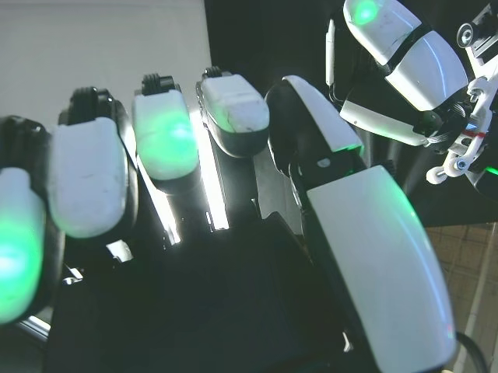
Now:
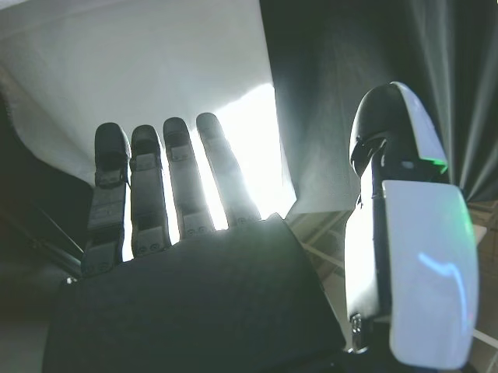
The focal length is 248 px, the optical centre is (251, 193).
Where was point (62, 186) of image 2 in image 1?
out of view
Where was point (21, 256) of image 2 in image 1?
out of view
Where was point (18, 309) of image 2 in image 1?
out of view
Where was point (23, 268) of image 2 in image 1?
out of view
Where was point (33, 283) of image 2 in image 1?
out of view
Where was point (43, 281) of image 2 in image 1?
out of view
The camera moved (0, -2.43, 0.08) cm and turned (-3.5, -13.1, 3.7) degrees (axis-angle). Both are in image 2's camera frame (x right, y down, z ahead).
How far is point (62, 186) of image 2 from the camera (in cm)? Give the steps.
Match in image 1: out of view, so can't triangulate
Estimated depth ≈ 43.9 cm
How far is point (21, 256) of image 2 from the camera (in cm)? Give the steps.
Match in image 1: out of view, so can't triangulate
Estimated depth ≈ 37.2 cm
